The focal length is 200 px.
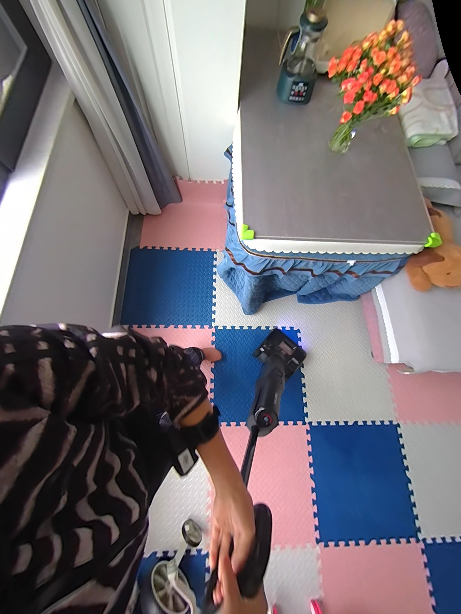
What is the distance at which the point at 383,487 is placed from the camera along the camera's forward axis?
112.7 cm

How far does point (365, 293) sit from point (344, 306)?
161 mm

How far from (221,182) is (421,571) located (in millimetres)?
2450

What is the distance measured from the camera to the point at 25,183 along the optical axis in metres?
0.703

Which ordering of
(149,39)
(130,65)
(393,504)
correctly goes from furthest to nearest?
1. (393,504)
2. (130,65)
3. (149,39)

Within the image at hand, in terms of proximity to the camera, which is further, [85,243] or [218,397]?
[218,397]

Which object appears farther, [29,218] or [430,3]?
[430,3]

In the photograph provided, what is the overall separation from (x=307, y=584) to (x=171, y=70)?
2606mm

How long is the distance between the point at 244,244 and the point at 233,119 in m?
0.771

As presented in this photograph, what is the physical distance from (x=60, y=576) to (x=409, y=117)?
1.770m

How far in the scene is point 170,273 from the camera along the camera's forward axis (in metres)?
1.410

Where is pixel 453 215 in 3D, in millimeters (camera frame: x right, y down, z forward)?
(1205, -496, 1096)

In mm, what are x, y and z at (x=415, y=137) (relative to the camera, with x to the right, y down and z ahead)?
(918, -839, 1006)

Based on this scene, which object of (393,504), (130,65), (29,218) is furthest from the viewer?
(393,504)

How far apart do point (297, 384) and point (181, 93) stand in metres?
1.744

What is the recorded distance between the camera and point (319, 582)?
3.345 ft

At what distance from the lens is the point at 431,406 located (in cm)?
126.9

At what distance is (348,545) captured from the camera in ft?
3.459

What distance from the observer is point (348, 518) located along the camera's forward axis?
3.570ft

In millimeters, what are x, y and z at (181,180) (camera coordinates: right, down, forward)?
(-338, -868, 1392)

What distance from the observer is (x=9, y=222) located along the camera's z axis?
2.423 ft

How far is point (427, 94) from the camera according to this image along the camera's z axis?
39.37 inches

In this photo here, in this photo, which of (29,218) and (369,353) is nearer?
(29,218)
